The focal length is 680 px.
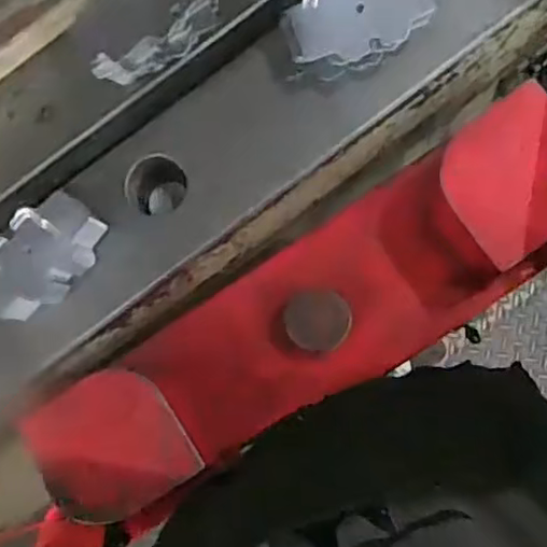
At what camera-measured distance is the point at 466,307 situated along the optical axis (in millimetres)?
651

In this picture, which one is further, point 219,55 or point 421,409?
point 219,55

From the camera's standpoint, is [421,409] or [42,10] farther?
[42,10]

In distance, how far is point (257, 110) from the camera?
1.985 feet

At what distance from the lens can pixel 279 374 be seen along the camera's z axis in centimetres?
65.5

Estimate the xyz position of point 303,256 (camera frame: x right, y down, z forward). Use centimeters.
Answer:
(2.9, -1.6, 66.1)

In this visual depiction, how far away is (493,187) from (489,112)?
6.3 centimetres

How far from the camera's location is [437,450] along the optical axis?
0.323m

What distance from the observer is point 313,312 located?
0.609 meters

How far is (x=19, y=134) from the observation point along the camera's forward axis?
63.1 cm

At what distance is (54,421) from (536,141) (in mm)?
456

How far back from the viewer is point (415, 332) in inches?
26.22

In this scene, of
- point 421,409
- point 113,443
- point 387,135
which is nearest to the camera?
point 421,409

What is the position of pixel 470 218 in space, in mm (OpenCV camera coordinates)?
(167, -47, 575)

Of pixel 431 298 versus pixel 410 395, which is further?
pixel 431 298

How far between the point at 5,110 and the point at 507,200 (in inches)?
17.41

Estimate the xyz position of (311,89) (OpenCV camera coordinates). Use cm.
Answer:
(3.3, -15.5, 59.0)

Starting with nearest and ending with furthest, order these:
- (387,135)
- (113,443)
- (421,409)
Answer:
(421,409) < (113,443) < (387,135)

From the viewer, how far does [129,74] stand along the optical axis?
0.592 metres

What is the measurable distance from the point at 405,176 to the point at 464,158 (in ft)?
0.229

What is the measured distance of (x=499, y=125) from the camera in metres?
0.567

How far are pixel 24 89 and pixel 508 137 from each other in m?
0.419

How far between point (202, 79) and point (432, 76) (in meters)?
0.196
